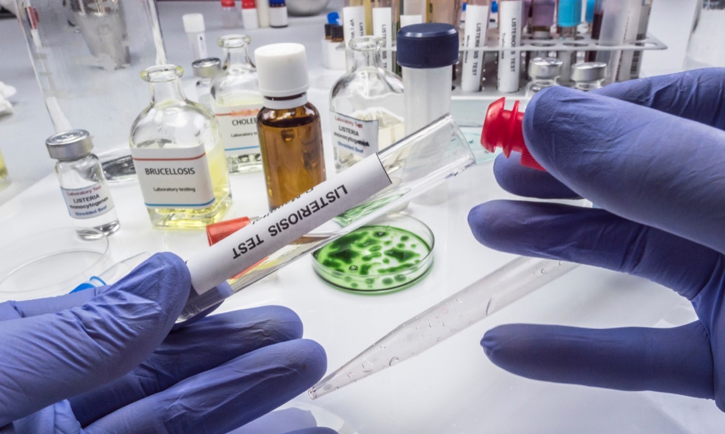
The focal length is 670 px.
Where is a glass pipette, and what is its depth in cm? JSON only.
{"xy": [446, 319], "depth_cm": 21.4}
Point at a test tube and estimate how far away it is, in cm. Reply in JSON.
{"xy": [322, 219], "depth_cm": 20.1}
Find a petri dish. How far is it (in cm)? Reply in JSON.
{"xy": [377, 256], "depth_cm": 25.4}
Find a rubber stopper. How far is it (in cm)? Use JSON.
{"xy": [506, 133], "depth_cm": 19.5}
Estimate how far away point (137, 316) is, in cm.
18.3
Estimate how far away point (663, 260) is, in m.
0.203
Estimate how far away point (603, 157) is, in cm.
17.5
